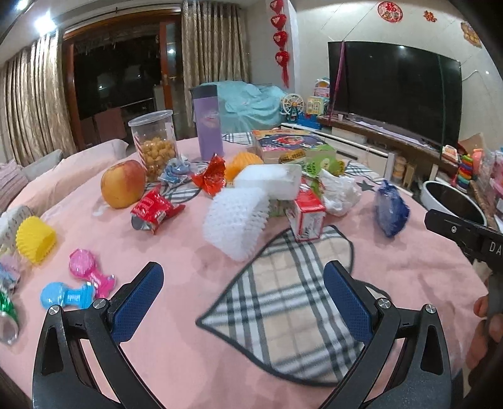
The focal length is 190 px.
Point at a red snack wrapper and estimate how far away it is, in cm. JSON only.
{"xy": [210, 179], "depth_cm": 32.5}
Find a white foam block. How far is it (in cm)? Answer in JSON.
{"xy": [280, 181], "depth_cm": 21.8}
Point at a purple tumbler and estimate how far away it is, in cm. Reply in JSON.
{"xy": [205, 97], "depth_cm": 39.5}
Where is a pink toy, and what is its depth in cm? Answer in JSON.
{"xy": [82, 267], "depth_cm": 17.3}
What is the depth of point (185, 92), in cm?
206.9
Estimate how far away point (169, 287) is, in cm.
17.6
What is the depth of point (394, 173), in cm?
106.3
